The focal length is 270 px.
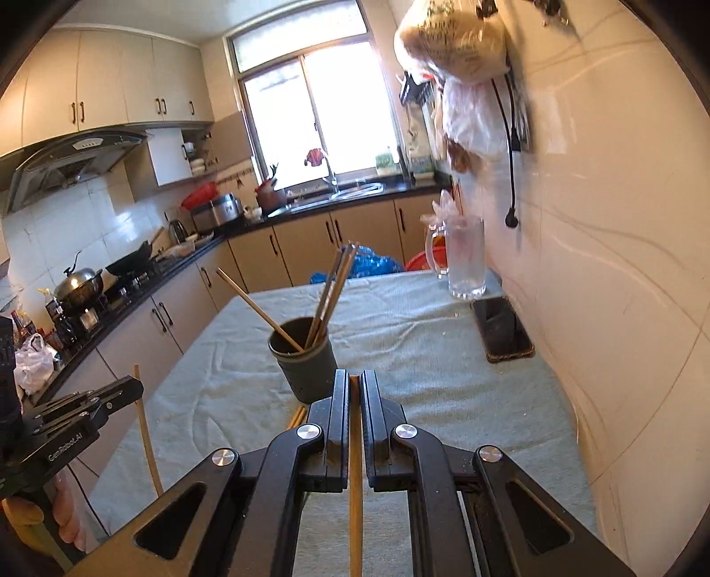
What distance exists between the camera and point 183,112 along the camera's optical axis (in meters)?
1.30

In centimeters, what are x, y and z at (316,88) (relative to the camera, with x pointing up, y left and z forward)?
(169.9, 26.4, 160.2)

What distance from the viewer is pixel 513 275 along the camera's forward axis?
708 mm

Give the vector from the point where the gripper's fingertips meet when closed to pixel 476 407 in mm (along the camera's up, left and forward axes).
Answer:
(-92, -159, 174)

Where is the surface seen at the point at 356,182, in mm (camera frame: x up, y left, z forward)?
(914, -47, 1856)

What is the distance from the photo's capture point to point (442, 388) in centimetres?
34.7

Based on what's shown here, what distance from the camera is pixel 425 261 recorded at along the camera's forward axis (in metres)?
1.02

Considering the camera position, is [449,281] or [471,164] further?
[471,164]

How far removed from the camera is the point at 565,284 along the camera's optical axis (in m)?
0.42

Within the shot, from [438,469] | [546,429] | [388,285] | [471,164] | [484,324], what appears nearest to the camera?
[438,469]

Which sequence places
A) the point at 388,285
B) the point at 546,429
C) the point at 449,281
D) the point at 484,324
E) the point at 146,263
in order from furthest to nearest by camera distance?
the point at 146,263, the point at 388,285, the point at 449,281, the point at 484,324, the point at 546,429

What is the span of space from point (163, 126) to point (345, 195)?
4.587 feet

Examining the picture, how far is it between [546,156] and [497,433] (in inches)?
19.98

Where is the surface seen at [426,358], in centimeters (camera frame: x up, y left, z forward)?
(-8.0, -11.7, 40.4)

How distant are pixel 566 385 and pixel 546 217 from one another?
36.1 centimetres

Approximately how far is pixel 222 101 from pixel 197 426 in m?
2.39

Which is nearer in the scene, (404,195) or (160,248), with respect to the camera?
(404,195)

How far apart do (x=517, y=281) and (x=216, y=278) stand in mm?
1564

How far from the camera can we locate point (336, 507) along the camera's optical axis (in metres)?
0.23

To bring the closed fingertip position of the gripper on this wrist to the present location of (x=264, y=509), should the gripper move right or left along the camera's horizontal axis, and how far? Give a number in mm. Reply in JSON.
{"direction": "left", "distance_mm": 21}

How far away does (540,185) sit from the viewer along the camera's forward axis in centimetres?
43.4

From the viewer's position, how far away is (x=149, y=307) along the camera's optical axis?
101.5 centimetres

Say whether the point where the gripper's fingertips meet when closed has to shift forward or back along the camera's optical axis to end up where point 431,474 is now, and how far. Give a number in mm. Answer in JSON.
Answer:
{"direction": "back", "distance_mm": 69}

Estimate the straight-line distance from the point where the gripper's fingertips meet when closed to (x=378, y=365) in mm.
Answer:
295

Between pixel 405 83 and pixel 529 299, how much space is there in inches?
50.79

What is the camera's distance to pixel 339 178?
195.2 cm

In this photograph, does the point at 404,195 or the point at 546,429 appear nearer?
the point at 546,429
